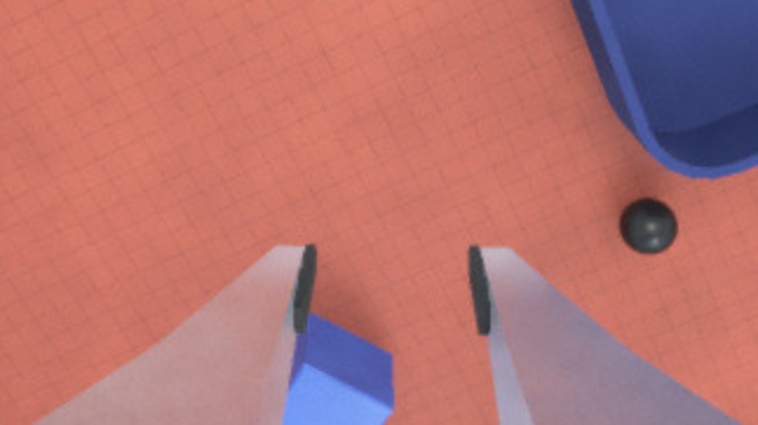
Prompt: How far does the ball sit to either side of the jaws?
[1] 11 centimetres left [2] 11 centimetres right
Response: 2

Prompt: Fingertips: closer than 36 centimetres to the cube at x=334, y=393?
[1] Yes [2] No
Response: 1

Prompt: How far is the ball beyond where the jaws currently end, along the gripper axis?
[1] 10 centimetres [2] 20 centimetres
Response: 2

